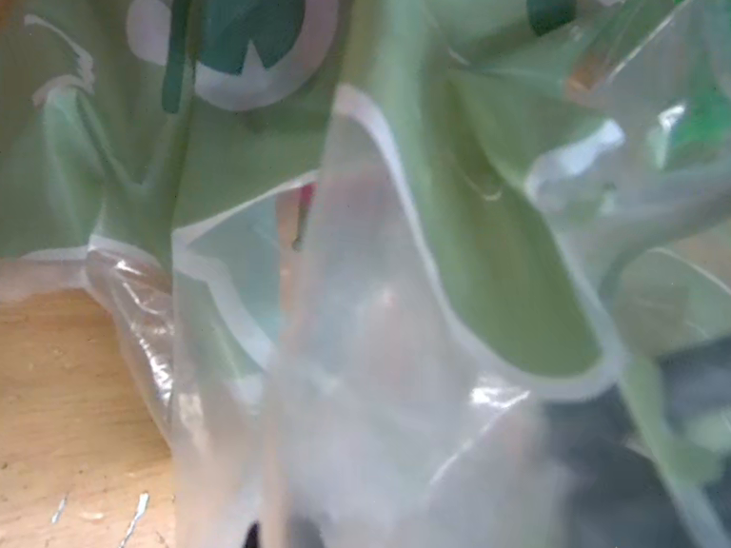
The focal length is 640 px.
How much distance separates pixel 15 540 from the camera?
0.516ft

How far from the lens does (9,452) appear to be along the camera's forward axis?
0.156 metres

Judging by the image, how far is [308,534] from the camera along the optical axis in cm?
9.5

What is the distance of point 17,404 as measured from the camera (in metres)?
0.157

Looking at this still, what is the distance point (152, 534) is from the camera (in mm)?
183
